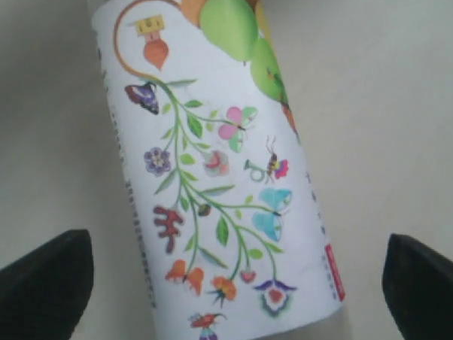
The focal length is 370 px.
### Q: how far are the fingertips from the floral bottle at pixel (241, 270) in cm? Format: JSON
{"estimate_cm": 1.5}

